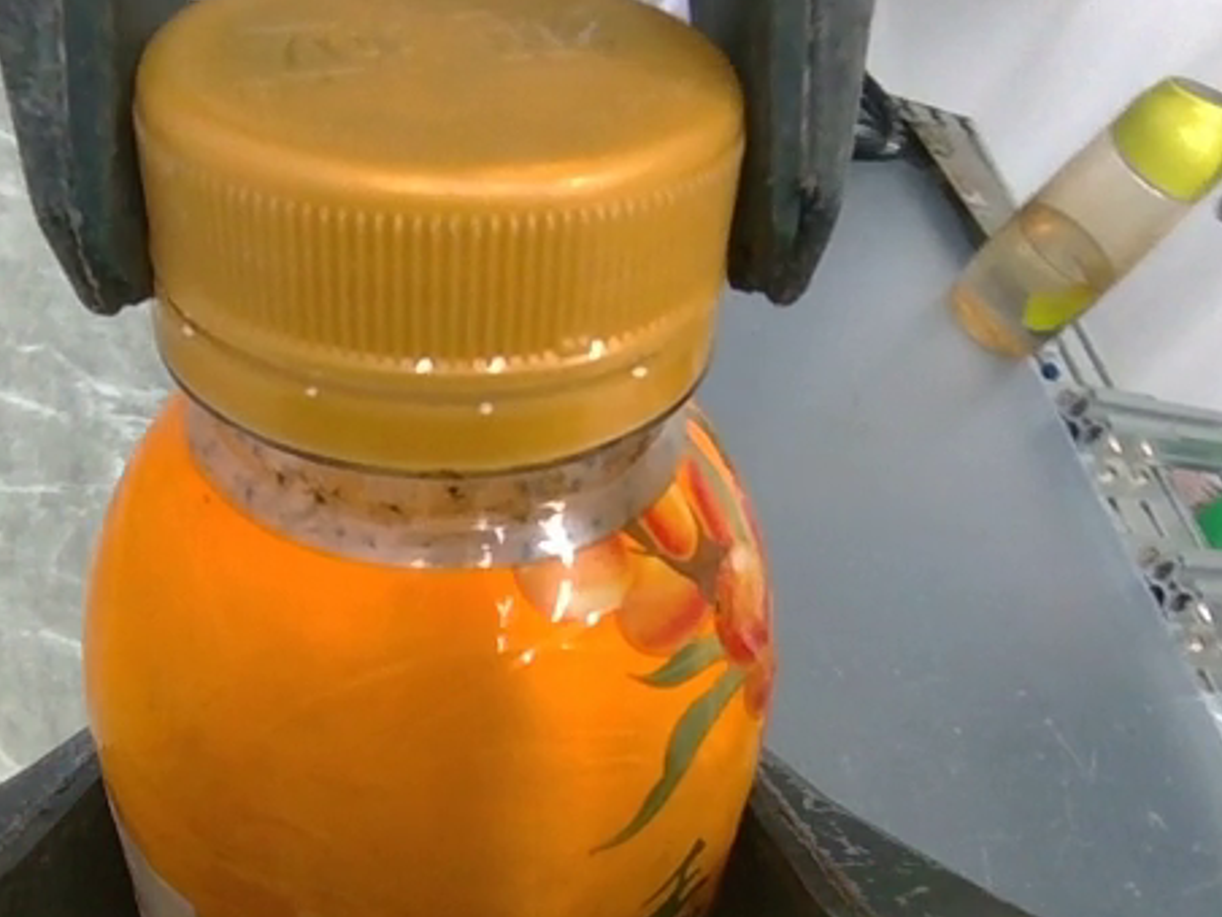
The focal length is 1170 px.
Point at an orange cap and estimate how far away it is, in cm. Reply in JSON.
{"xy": [439, 131], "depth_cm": 6.5}
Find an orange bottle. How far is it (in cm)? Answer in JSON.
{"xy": [431, 604], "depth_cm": 8.0}
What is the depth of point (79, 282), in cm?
7.5
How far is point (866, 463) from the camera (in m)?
0.625
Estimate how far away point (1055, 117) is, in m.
1.008
